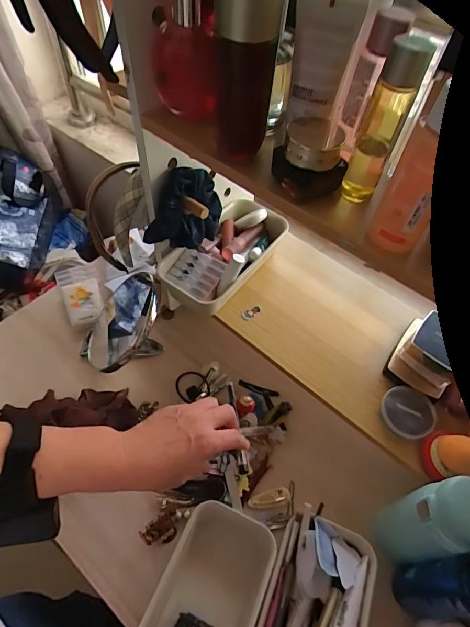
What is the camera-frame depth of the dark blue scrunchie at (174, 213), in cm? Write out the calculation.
Opposite edges: (182, 166), (182, 247)
Actual size across the line of sight: about 9.9 cm
Size in pixels = 247 - 166 = 81 px
Focal length: about 370 px
Distance from the camera = focal length * actual size / size in pixels = 370 * 9.9 / 81 = 45.2 cm
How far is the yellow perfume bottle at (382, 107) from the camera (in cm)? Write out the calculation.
Opposite edges: (419, 34), (349, 202)
Actual size across the line of sight: about 13.2 cm
Size in pixels = sqrt((419 - 349)^2 + (202 - 34)^2) = 182 px
Distance from the camera = focal length * actual size / size in pixels = 370 * 13.2 / 182 = 26.8 cm
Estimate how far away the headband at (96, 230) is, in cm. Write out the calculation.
Opposite edges: (130, 161), (118, 270)
Actual size across the line of sight: about 14.7 cm
Size in pixels = sqrt((130 - 118)^2 + (270 - 161)^2) = 110 px
Distance from the camera = focal length * actual size / size in pixels = 370 * 14.7 / 110 = 49.4 cm
